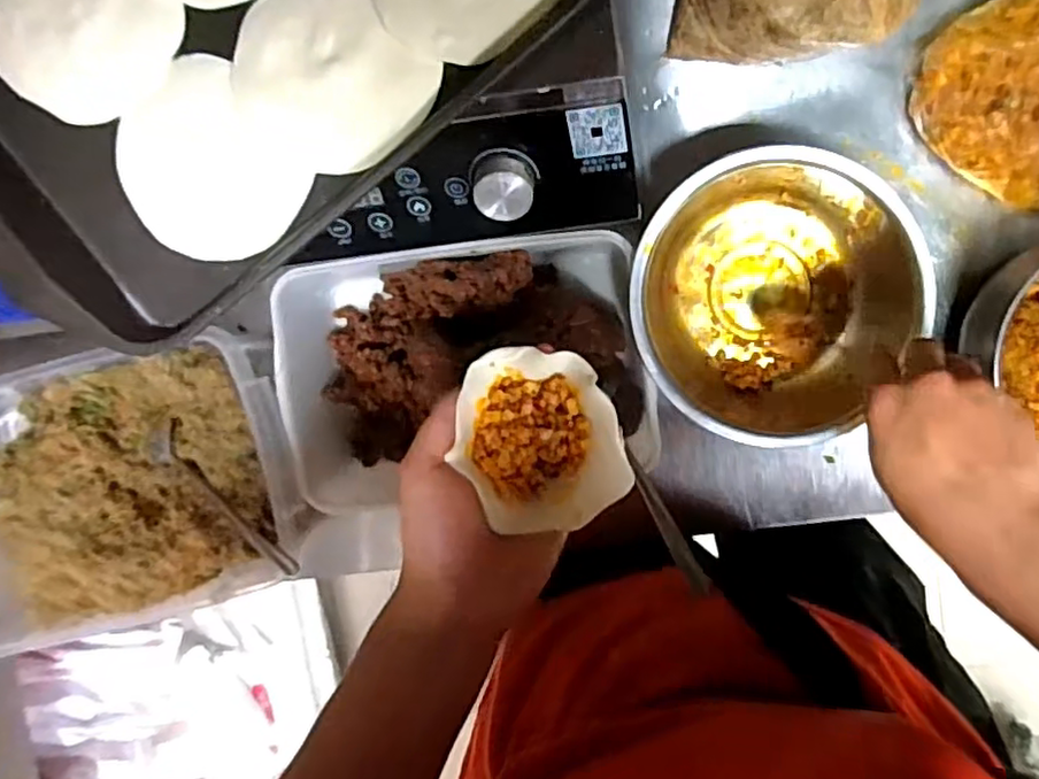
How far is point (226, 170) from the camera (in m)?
0.408
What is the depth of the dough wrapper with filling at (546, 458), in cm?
39.7
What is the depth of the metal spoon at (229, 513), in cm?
56.0
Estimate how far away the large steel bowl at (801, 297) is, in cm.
55.7
